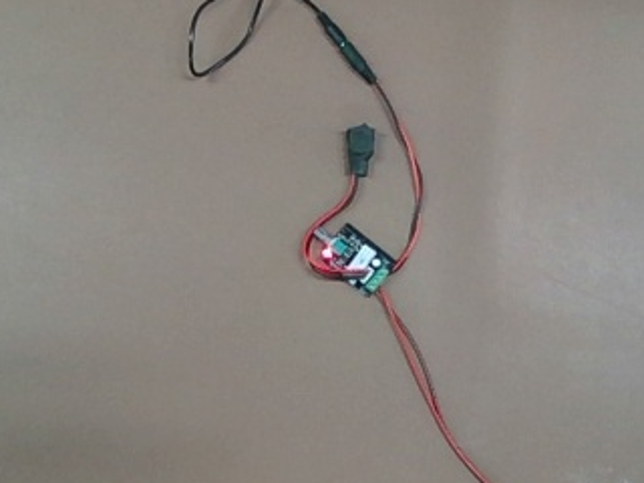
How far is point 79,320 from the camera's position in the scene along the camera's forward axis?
595 mm

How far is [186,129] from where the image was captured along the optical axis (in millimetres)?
604

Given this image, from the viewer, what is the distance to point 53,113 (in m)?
0.604

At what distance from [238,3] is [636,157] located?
0.333m

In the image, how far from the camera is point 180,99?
606 millimetres

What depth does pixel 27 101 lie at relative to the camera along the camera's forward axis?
23.79 inches

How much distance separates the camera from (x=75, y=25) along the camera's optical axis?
0.608 meters

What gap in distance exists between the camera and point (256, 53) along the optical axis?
0.608m

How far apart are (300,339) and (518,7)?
1.017 ft

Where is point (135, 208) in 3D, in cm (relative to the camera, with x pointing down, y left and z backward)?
(-2.5, 14.2, -60.1)

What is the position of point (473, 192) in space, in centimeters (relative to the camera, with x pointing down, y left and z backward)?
(-3.8, -11.8, -60.4)

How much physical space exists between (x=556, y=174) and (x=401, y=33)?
0.163 metres

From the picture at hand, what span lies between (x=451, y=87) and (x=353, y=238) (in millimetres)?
142

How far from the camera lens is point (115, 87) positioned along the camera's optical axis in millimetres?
606

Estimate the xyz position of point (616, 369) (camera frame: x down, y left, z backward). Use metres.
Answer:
(0.099, -0.229, -0.598)

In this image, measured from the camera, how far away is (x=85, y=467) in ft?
1.933

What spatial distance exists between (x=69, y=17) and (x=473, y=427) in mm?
444

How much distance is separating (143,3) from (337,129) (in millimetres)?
179
